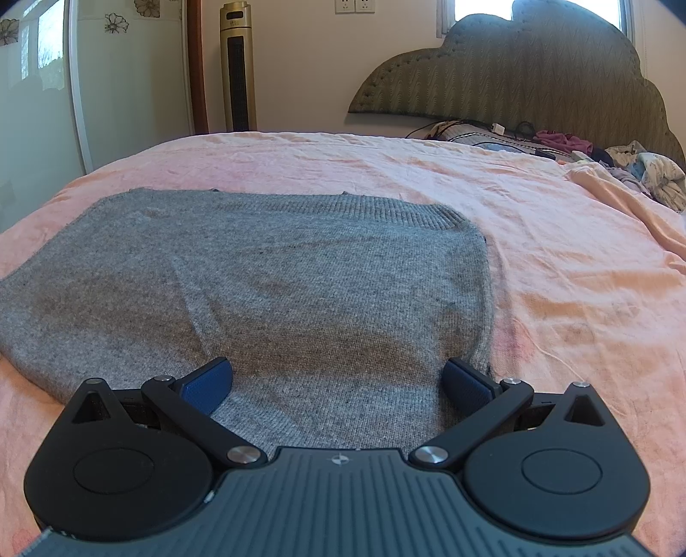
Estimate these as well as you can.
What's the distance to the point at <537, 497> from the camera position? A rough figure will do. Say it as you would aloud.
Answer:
Four centimetres.
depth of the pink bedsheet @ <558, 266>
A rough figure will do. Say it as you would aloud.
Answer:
Twenty-one centimetres.
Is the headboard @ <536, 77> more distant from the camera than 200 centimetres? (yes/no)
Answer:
No.
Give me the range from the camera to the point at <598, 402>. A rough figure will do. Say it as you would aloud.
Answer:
Six centimetres.
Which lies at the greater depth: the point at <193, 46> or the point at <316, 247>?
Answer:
The point at <193, 46>.
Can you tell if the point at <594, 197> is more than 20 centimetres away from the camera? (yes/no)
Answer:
Yes.
